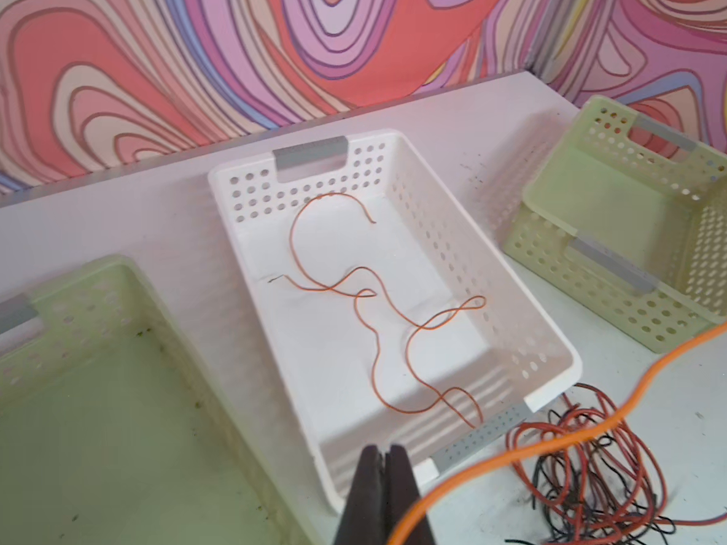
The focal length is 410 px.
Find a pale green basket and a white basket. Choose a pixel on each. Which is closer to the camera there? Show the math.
Pale green basket: pixel (628, 225), depth: about 54.7 cm
White basket: pixel (501, 353), depth: about 38.8 cm
Depths: 38.8 < 54.7
Closer to the camera: white basket
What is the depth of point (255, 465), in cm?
25.5
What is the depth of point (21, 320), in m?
0.27
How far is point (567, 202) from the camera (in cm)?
55.7
